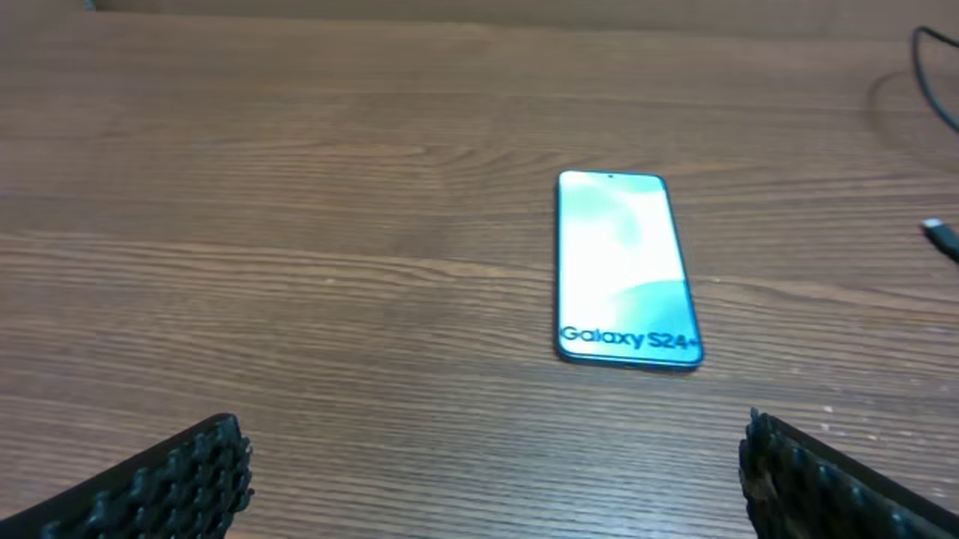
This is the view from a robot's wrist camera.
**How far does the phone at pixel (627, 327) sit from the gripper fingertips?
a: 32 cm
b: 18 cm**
b: 18 cm

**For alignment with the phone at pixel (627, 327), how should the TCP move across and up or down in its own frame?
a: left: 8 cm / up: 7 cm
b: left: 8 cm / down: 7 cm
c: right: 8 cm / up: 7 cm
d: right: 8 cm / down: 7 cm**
d: right: 8 cm / down: 7 cm

